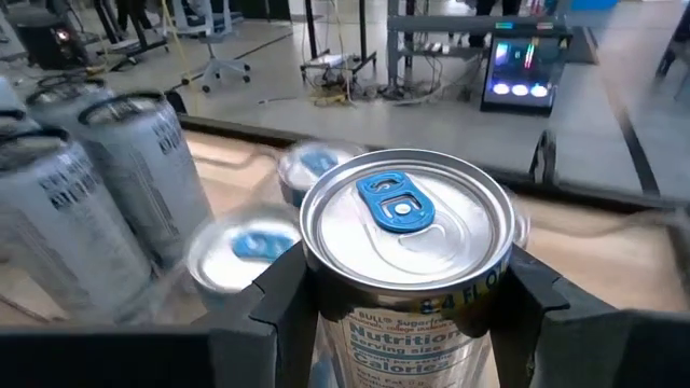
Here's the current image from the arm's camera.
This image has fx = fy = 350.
how far between the surface at (352, 96) and the surface at (267, 180)
Measure in m. Answer in JSON. -> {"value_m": 2.67}
is the surface at (553, 199) behind the surface at (359, 57) depth-wise
Answer in JSON. -> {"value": false}
What's the depth of the surface at (267, 180) in this frame? Measure in m. Answer in JSON. -> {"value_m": 0.44}
distance camera the surface at (498, 74)
Measure in m. Answer in JSON. -> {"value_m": 2.40}
Distance between the surface at (553, 199) and the surface at (358, 347) please
Measure in m. Answer in JSON. -> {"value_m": 0.36}
How far away from the viewer does the surface at (358, 347) sit? Measure in m. Answer in JSON. -> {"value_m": 0.08}
